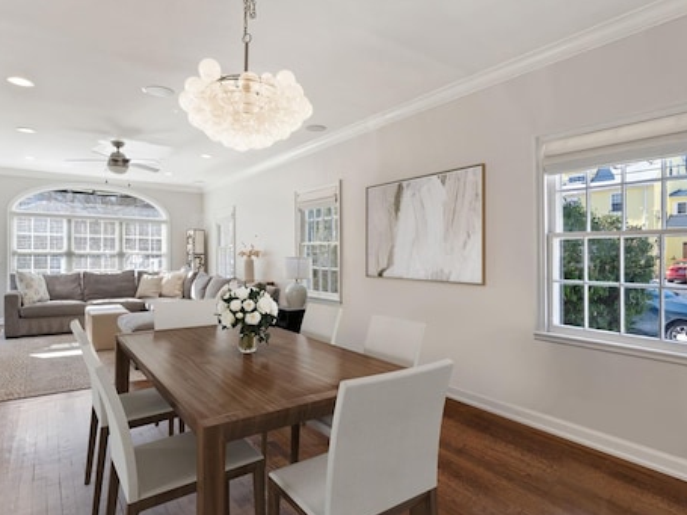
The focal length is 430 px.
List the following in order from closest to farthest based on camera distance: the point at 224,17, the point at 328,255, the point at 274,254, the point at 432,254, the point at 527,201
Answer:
the point at 224,17 < the point at 527,201 < the point at 432,254 < the point at 328,255 < the point at 274,254

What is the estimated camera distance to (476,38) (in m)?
2.78

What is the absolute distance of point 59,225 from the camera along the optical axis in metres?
7.97

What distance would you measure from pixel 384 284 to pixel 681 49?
2836 millimetres

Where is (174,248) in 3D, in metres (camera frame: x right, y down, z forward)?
(-3.47, -0.18, 8.84)

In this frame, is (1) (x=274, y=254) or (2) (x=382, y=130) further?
(1) (x=274, y=254)

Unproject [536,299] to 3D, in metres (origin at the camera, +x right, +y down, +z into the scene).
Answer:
(1.37, 0.30, 2.98)

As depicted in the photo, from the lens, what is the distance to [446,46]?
288 cm

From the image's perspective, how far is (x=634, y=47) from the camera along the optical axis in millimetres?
2526

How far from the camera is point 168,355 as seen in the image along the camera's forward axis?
219 cm

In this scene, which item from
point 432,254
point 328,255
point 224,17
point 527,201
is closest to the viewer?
point 224,17

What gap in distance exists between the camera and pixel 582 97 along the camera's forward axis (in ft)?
9.07

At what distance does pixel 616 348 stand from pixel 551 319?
0.47 meters

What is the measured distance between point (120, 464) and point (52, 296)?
679cm

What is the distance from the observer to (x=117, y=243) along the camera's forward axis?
27.7 feet

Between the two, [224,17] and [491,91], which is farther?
[491,91]

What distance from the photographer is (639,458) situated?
248 centimetres

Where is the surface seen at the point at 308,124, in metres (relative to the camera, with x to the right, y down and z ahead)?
(-0.37, -1.42, 4.60)

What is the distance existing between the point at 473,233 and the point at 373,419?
2438mm

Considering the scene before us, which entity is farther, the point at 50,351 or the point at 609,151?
the point at 50,351

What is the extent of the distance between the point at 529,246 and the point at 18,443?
3744 millimetres

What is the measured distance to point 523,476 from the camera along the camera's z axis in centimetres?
239

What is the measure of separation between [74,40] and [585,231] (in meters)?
3.61
